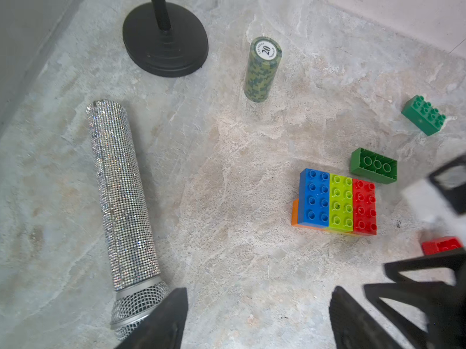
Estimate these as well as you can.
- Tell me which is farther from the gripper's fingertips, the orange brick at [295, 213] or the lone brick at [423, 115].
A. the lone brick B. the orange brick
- A
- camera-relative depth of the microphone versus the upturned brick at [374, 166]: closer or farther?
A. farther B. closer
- B
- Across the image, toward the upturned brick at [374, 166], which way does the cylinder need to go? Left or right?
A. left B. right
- B
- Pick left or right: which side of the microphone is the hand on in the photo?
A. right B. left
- A
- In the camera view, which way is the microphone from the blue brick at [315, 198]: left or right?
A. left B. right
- A
